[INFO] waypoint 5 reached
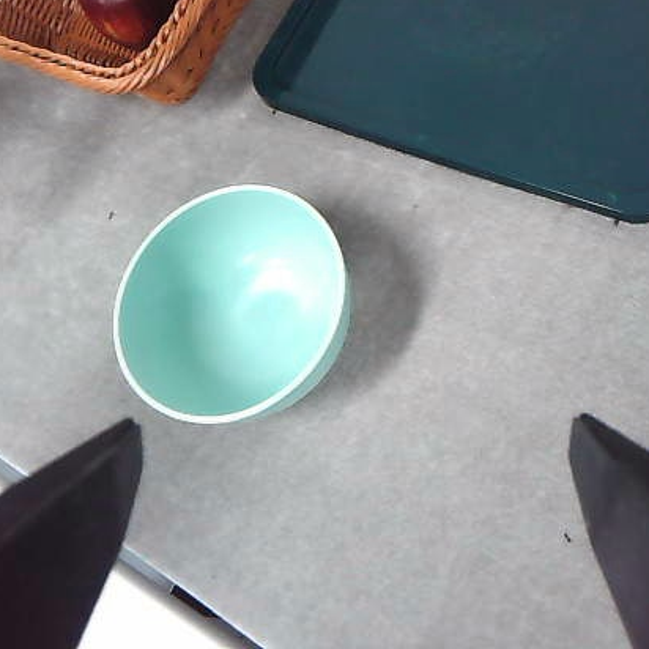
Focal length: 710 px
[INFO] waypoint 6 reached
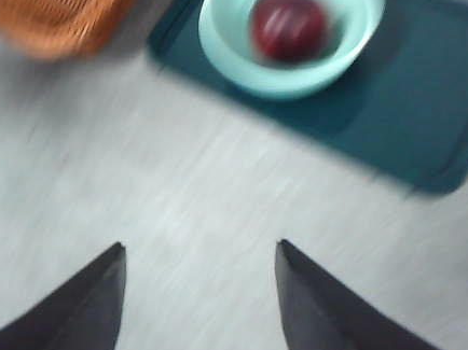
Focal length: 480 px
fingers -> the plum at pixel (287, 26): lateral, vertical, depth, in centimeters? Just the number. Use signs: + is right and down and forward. (+6.1, -2.4, +24.0)
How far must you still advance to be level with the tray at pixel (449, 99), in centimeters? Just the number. 22.8
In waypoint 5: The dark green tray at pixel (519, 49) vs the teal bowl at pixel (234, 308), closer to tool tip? teal bowl
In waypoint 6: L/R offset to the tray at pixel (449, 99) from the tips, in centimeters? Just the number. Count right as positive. +17.7
